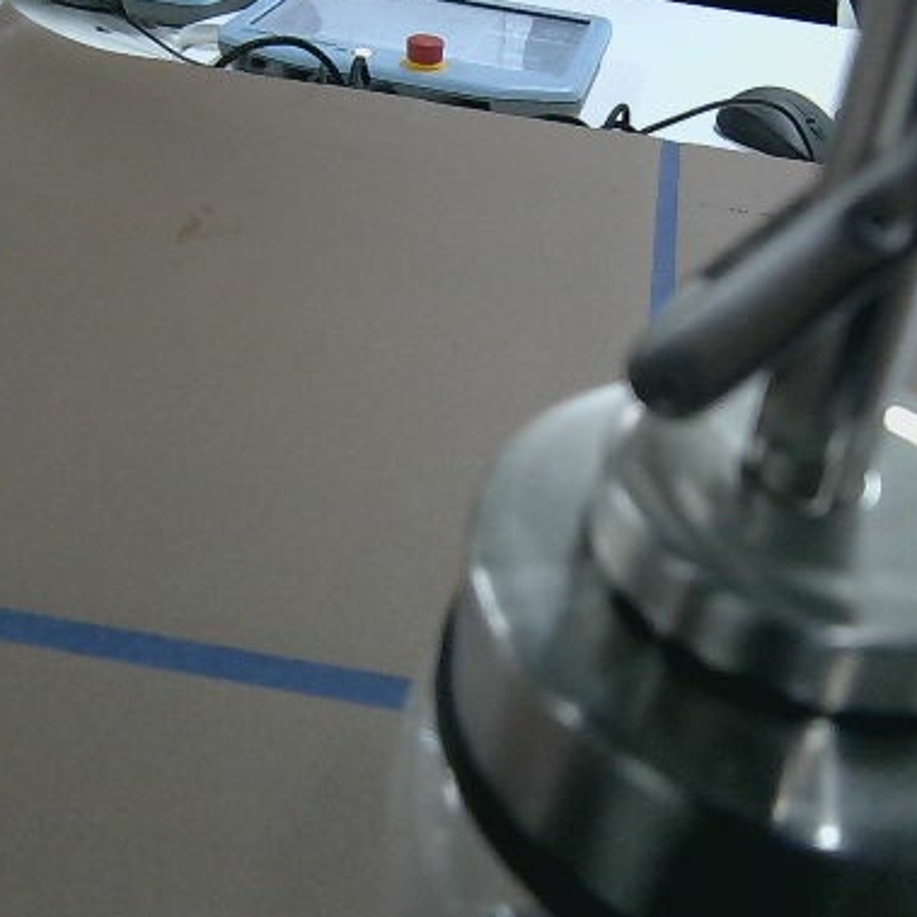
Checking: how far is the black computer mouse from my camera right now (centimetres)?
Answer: about 87.6 cm
